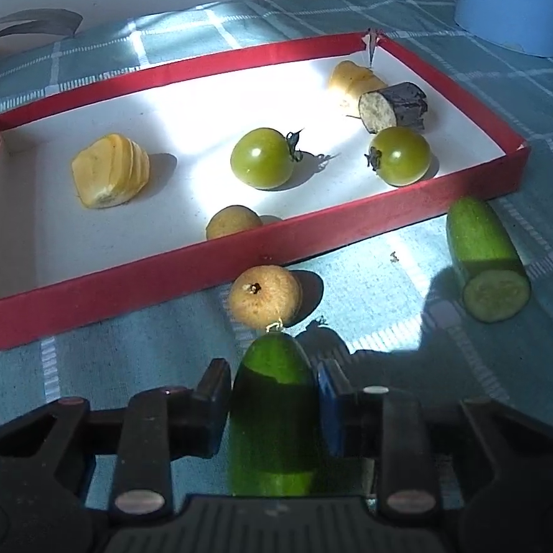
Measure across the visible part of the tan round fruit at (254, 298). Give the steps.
True size ≈ 3.0 cm
Endpoints: (228, 302), (301, 292)
Size in the image = √((301 - 228)² + (302 - 292)²) = 74 px
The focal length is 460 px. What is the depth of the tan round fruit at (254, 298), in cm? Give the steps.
Depth = focal length · true size / size in the image = 460 · 3.0 / 74 = 18.6 cm
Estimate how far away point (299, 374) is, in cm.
13.8
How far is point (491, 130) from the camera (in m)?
0.268
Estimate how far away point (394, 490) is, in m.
0.064
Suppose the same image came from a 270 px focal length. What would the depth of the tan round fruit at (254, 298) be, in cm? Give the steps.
Depth = focal length · true size / size in the image = 270 · 3.0 / 74 = 10.9 cm
